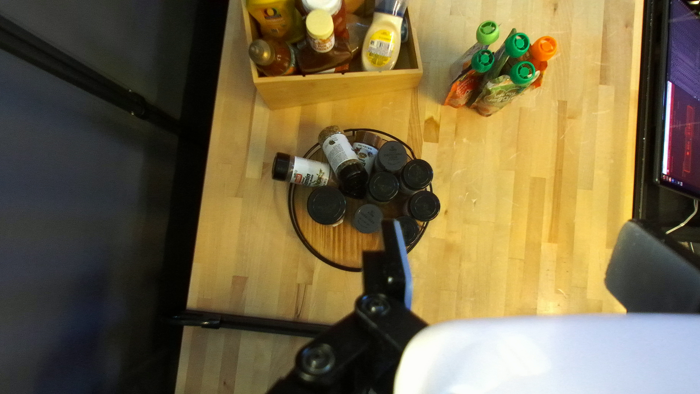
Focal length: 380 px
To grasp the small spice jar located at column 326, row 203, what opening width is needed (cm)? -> 5.5 centimetres.
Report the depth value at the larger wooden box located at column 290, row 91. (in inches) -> 24.6 inches.
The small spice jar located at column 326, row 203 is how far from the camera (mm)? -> 531 millimetres.
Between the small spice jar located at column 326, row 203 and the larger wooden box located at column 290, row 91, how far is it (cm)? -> 21.6 centimetres.
